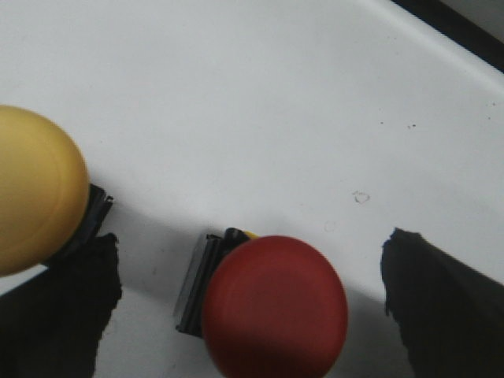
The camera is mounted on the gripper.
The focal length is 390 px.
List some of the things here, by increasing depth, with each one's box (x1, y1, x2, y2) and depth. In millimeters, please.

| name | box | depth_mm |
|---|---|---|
| yellow round object | [0, 106, 89, 276] | 87 |
| red round object | [202, 236, 347, 378] | 96 |
| black plastic part | [43, 184, 113, 267] | 130 |
| black plastic part | [176, 228, 250, 338] | 135 |

